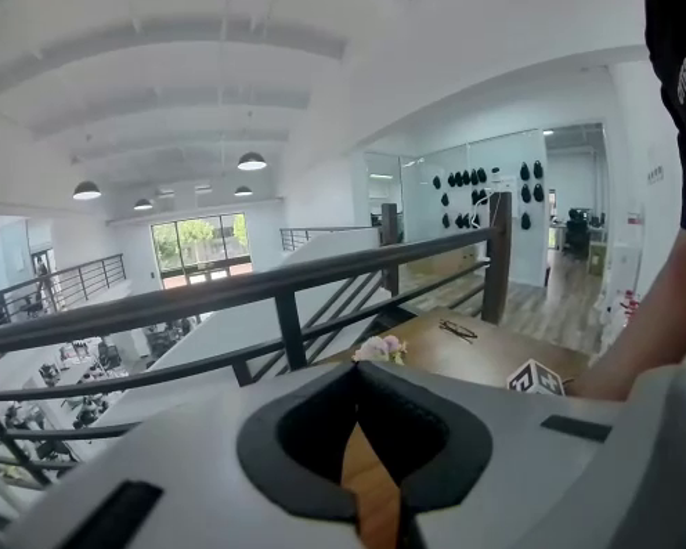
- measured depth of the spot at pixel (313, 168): 13.9 ft
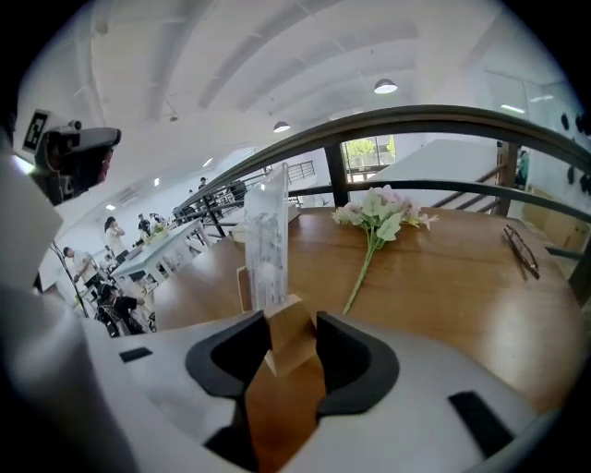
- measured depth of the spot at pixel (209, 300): 0.8 ft
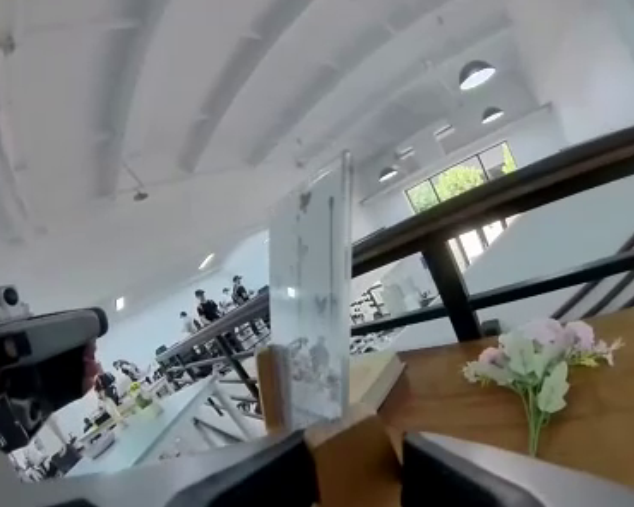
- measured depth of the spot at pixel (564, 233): 4.1 ft
